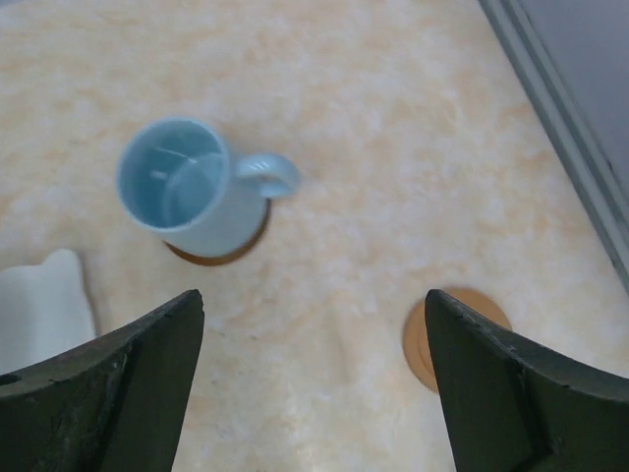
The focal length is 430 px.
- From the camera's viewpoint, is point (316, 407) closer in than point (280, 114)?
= Yes.
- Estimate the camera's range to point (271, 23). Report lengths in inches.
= 17.8
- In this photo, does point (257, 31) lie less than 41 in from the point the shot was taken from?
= Yes.
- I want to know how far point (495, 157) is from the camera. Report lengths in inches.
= 15.3
